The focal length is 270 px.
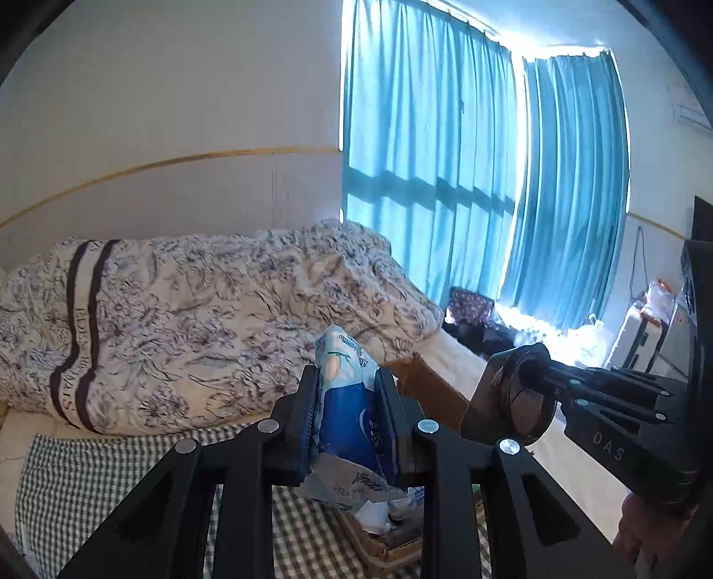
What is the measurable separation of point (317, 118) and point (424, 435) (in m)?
1.350

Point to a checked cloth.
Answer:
(89,481)

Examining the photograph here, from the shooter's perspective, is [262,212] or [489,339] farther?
[489,339]

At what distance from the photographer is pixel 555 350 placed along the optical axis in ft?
4.699

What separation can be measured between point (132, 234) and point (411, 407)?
1.326 metres

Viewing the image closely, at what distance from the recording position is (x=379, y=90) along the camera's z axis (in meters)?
1.130

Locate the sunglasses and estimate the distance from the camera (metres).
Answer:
[513,401], 0.122 metres

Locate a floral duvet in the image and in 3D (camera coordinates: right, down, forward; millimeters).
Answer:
(201, 321), at (-363, 39, 625)

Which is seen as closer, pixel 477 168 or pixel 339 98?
pixel 339 98

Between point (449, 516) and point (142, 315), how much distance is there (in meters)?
0.819

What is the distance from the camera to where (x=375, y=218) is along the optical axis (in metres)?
1.477

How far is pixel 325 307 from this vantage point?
660 millimetres

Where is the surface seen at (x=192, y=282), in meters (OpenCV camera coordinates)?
(-0.430, -0.065, 0.685)

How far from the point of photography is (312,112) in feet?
3.404

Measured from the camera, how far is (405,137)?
4.309ft

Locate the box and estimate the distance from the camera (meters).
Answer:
(424, 383), 0.450 meters

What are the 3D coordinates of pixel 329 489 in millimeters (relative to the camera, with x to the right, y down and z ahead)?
(-6, 70, 87)

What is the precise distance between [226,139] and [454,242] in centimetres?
153.0

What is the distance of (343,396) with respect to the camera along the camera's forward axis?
0.095m

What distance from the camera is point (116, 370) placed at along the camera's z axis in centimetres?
47.7

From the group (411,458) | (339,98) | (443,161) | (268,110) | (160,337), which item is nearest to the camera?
(411,458)
